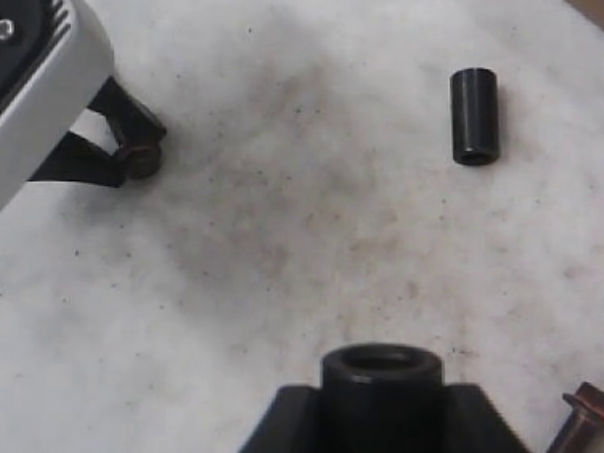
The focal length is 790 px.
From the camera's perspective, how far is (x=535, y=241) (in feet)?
0.93

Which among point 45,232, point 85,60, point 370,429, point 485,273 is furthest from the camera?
point 45,232

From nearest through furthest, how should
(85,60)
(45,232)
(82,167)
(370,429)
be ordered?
1. (370,429)
2. (85,60)
3. (82,167)
4. (45,232)

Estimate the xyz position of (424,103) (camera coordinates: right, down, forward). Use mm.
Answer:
(49, -49, 311)

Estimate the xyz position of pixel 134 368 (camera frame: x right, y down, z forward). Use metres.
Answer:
(-0.067, 0.057, 0.325)

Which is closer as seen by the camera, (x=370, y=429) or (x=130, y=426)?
(x=370, y=429)

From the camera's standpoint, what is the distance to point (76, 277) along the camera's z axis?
1.128ft

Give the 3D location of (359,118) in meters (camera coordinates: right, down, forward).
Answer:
(0.023, -0.044, 0.319)

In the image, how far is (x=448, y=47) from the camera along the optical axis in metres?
0.31

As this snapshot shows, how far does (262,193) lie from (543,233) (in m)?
0.11

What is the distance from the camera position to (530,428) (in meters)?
0.27

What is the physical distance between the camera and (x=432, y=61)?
0.31 metres

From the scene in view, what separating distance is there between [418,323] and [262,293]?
6.4cm

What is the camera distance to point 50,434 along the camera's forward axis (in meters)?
0.33

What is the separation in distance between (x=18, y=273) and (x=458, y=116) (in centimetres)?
20.0

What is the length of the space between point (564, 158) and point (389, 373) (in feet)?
0.67

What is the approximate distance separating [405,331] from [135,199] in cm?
13.1

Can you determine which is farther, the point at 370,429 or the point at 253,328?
the point at 253,328

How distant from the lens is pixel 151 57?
0.36 meters

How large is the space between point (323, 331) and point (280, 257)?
35mm

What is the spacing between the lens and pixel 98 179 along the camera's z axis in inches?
12.93

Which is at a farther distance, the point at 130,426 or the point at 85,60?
the point at 130,426

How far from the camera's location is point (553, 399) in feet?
0.88
